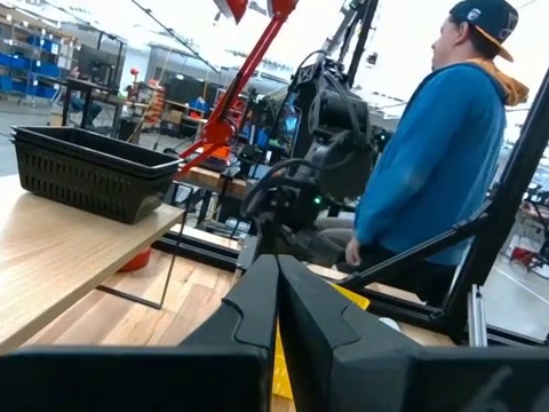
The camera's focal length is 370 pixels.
What's the range from the camera to the blue hoodie seen at x=440, y=161? Roughly is fine. Don't use digits.
Eighty-nine centimetres.
When you look at this picture and think about how far things are from the camera, which would you say is nearer, the spot at x=470, y=151 or the spot at x=379, y=272?
The spot at x=379, y=272.
Estimate the camera's range to the spot at x=90, y=38. Roughly is fine. Don't use digits.
Four hundred fourteen centimetres.
From where this photo was taken, how far away is the spot at x=0, y=155? Roughly is fine. Don't use digits.
Three hundred twenty-four centimetres.
What's the z-distance of the spot at x=165, y=95 from the camera? Roughly is fine. Don't use digits.
Four hundred forty-one centimetres.
In this picture, how far from the camera is the spot at x=206, y=296? Roughly is fine. Don't use digits.
Fifty-eight centimetres.
